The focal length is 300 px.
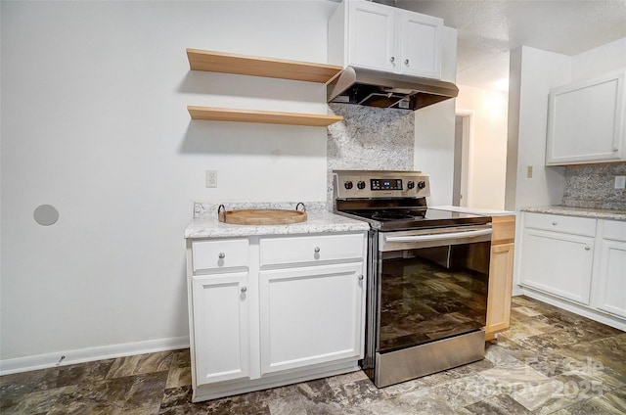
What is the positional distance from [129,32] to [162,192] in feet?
3.12

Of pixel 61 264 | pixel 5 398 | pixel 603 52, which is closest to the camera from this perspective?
pixel 5 398

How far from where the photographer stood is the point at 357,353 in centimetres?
166

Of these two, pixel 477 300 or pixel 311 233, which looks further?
pixel 477 300

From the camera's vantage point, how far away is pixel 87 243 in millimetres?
1809

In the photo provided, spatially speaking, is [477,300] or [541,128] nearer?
[477,300]

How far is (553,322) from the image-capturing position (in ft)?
7.74

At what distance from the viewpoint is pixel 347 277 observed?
160cm

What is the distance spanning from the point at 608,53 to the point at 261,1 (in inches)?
121

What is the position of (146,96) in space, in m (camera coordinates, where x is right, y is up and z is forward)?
(-1.01, 0.67, 1.82)

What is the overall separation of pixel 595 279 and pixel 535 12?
208cm

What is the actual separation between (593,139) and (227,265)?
3137 mm

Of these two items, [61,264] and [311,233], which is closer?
[311,233]

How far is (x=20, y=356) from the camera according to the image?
5.70 ft

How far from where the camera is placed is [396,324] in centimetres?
161

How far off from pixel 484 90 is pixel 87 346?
4941mm

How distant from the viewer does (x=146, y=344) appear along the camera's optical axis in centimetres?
191

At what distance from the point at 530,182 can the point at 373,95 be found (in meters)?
1.98

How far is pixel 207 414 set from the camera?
142 centimetres

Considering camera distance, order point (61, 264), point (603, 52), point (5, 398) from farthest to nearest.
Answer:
point (603, 52), point (61, 264), point (5, 398)

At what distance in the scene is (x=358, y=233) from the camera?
159cm

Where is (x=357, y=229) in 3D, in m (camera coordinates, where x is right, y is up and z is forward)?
(0.23, -0.11, 1.57)

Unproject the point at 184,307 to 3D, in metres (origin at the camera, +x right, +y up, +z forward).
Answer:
(-0.84, -0.65, 1.97)
